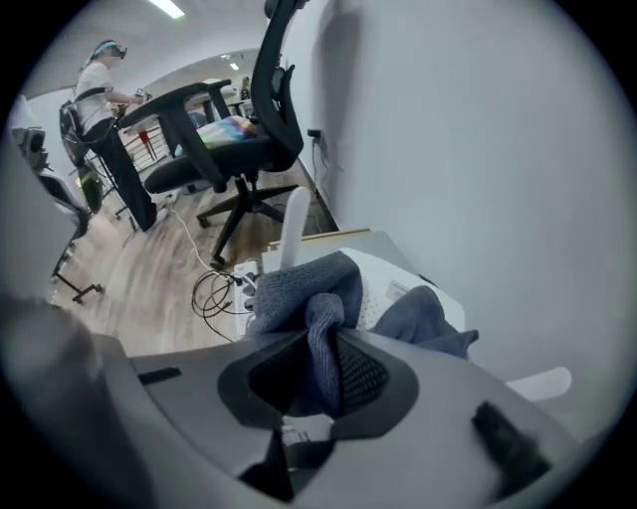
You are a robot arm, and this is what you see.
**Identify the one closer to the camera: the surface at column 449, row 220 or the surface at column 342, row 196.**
the surface at column 449, row 220

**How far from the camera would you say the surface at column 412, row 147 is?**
0.210 metres

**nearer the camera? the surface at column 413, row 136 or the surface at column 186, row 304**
the surface at column 413, row 136

